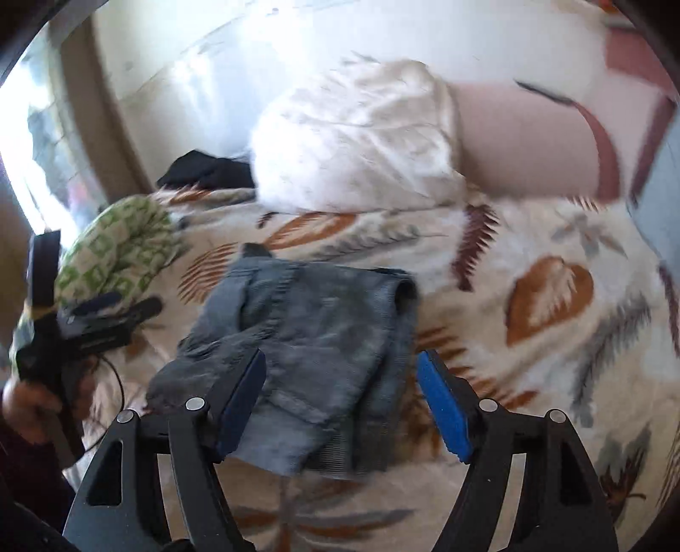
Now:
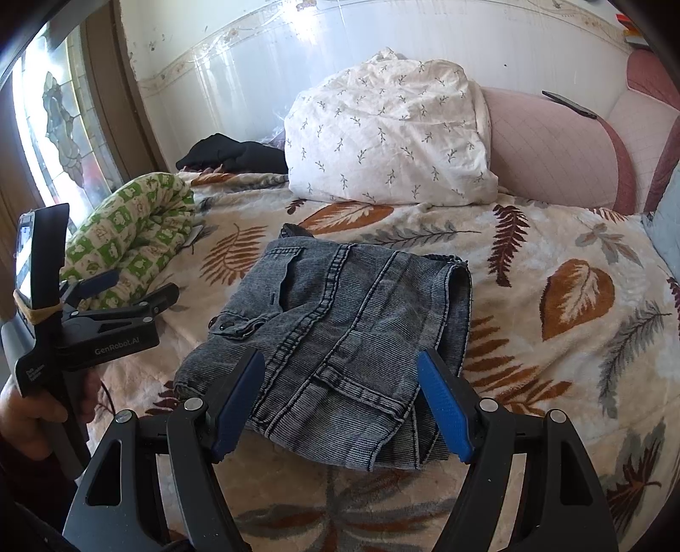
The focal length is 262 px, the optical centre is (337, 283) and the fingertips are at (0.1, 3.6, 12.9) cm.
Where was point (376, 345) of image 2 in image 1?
[316, 360]
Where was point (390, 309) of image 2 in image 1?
[333, 325]
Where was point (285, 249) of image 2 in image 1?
[243, 271]
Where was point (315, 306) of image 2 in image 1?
[263, 326]
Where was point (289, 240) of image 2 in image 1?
[247, 262]
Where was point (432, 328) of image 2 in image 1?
[372, 343]
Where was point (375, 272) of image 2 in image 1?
[320, 290]
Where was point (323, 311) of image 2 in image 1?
[269, 330]
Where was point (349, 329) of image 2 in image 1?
[292, 345]
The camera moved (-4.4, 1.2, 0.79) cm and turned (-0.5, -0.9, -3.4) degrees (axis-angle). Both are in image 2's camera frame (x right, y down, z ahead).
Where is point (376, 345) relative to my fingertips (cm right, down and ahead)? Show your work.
In image 1: (316, 360)
Lens distortion: small
Corrected for the turn = (316, 360) rotated by (0.5, 0.9, 3.4) degrees = (316, 356)
Disparity in x = 316 - 376 = -60 px
Pixels from centre = 316 - 337 = -21 px
Depth = (focal length * move right - pixels from centre * move ahead) / disparity = (262 * (-4.4) - (-21) * 0.79) / (-60) = (-1152.8 - (-16.59)) / (-60) = -1136.21 / (-60) = 18.9 cm
Right of the camera ~ 2.9 cm
Down from the camera ~ 4.6 cm
Offset = (right, down, depth) - fingertips = (2.9, 4.6, 18.9) - (0.1, 3.6, 12.9) = (2.8, 1.0, 6.0) cm
Between the fingers? no
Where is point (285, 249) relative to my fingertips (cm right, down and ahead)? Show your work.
In image 1: (243, 271)
Lens distortion: too large to triangulate
Estimated depth ~ 25.8 cm
Right of the camera = (x - centre x) * depth / focal length = (285 - 337) * 25.8 / 262 = -5.1 cm
Down from the camera = (y - centre y) * depth / focal length = (249 - 283) * 25.8 / 262 = -3.3 cm
Offset = (right, down, depth) - fingertips = (-5.1, -3.3, 25.8) - (0.1, 3.6, 12.9) = (-5.2, -6.9, 12.9) cm
Between the fingers? no
